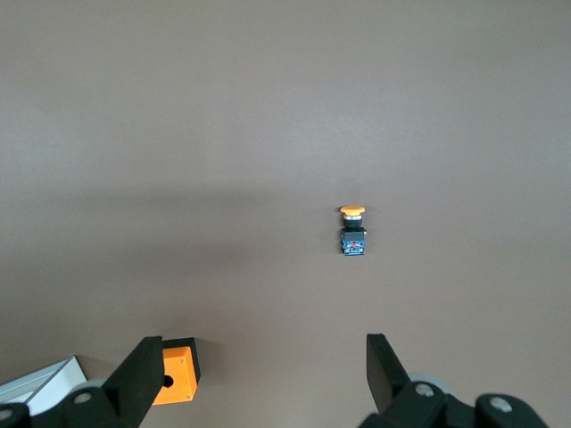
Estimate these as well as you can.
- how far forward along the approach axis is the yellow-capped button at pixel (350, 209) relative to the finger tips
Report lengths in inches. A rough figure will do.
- I'd say 15 inches.
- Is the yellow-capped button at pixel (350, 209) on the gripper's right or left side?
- I'm going with right.
